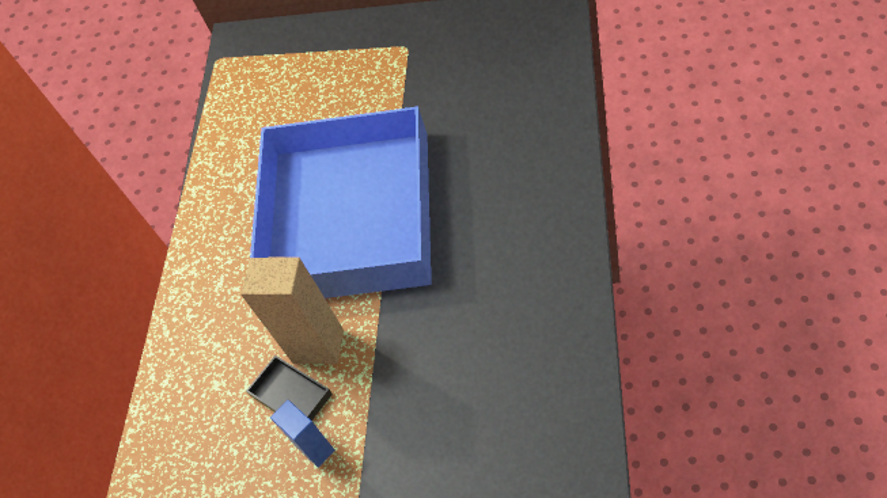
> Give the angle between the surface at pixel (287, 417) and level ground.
0 degrees
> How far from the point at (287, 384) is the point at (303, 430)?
0.126 metres
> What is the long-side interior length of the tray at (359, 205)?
0.207 metres
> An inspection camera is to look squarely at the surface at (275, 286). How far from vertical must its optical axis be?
2 degrees
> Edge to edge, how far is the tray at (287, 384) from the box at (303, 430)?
0.006 metres
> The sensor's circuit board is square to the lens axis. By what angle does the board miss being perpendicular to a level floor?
57 degrees
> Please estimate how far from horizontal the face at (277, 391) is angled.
0 degrees
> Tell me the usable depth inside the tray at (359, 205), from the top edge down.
0.052 metres
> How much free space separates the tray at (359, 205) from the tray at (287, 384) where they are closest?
0.070 metres
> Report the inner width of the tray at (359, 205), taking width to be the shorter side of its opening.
0.184 metres
